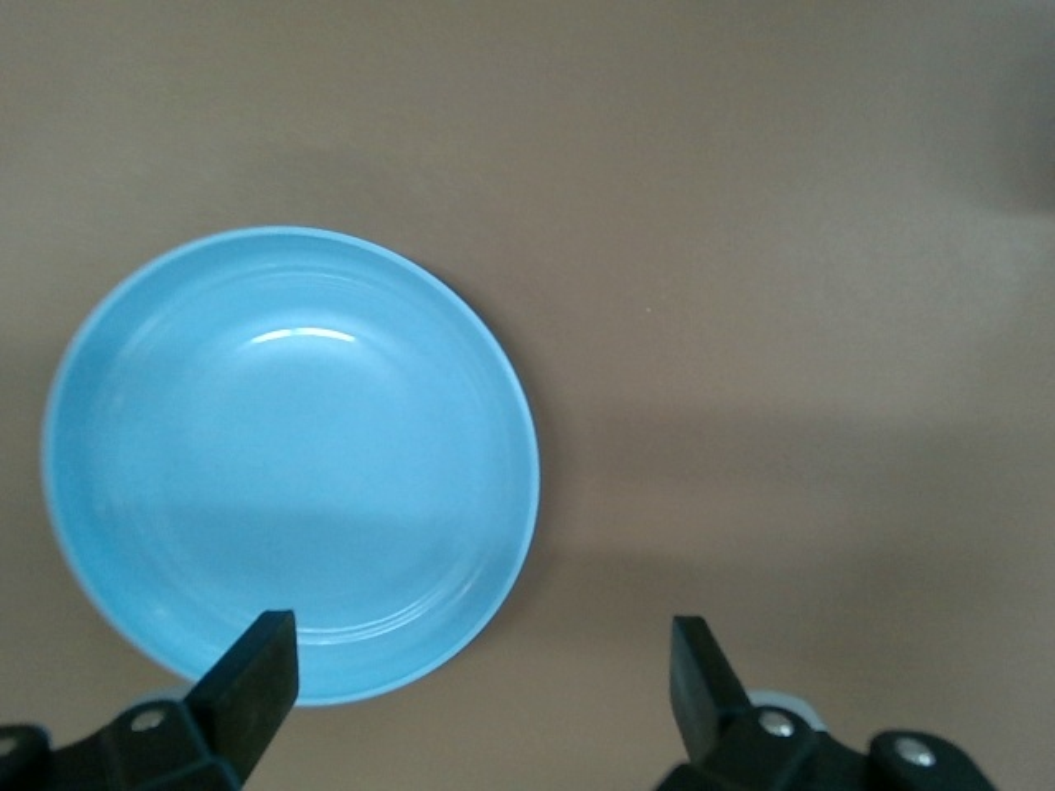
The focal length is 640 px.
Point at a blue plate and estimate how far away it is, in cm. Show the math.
Pixel: (289, 460)
Edges: (46, 408), (536, 517)
Apparent size = √((536 - 46)² + (517 - 408)²) = 502 px
True size ≈ 20.3 cm
Depth = focal length · true size / apparent size = 640 · 20.3 / 502 = 25.9 cm
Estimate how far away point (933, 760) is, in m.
0.09
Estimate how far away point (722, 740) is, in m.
0.10
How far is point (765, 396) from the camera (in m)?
0.28
